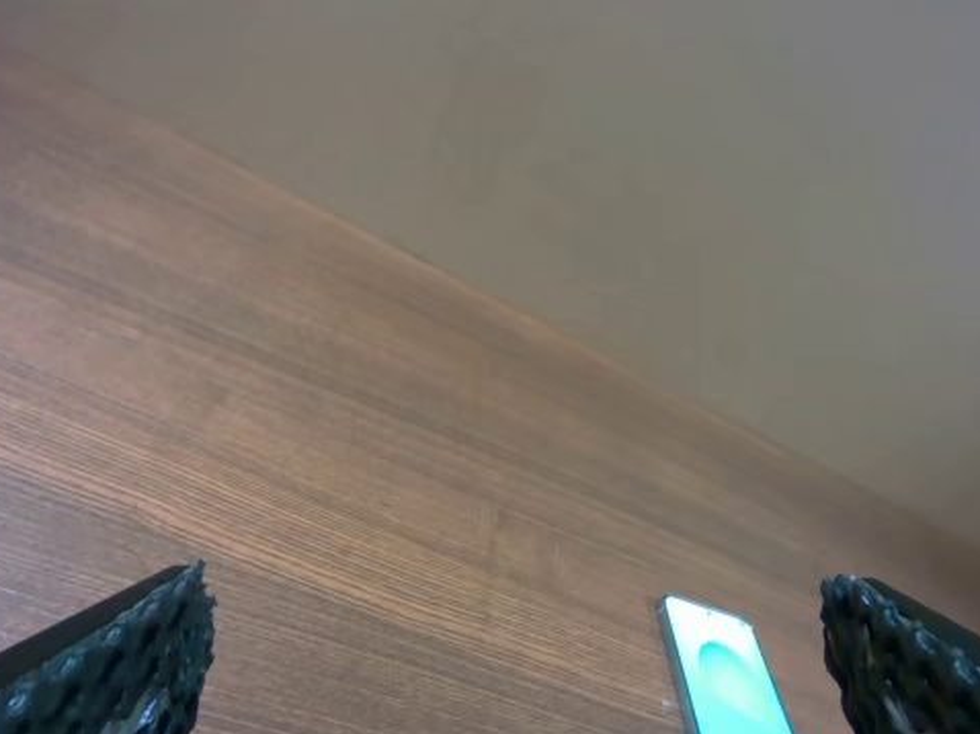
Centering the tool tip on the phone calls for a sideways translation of 106mm to the right.
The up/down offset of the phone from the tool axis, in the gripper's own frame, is 242mm down.
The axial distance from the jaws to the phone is 171mm.
